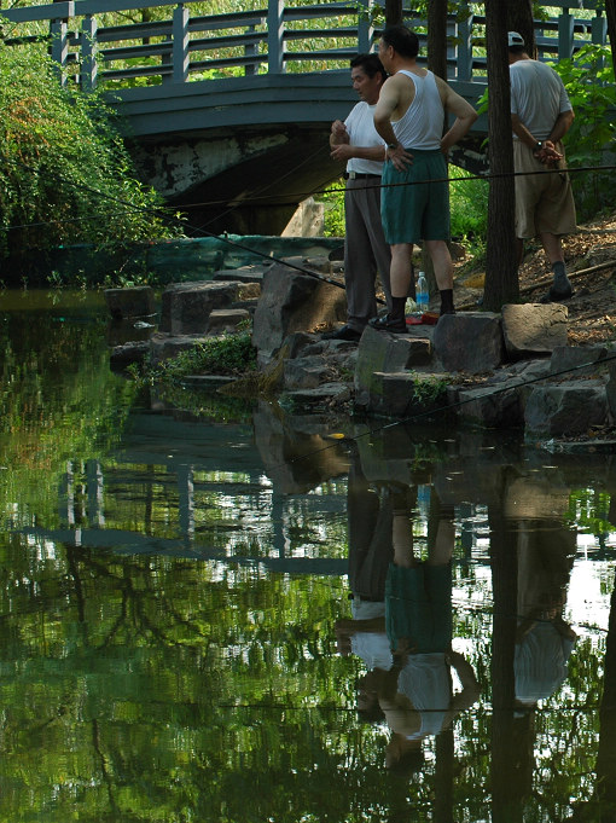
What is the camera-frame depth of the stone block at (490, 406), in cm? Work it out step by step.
Edges: (458, 406), (522, 406)
Physical size across the line of sight ~ 36.6 cm
Size in pixels = 522 - 458 = 64 px
Focal length ~ 2850 px
Distance = focal length * physical size / size in pixels = 2850 * 36.6 / 64 = 1629.8 cm
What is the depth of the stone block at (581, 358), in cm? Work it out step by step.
Edges: (551, 353), (607, 353)
Physical size across the line of sight ~ 31.9 cm
Size in pixels = 607 - 551 = 56 px
Distance = focal length * physical size / size in pixels = 2850 * 31.9 / 56 = 1623.5 cm
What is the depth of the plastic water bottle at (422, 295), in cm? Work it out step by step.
Edges: (419, 271), (423, 313)
Physical size across the line of sight ~ 33.3 cm
Size in pixels = sqrt((423 - 419)**2 + (313 - 271)**2) = 42 px
Distance = focal length * physical size / size in pixels = 2850 * 33.3 / 42 = 2259.6 cm
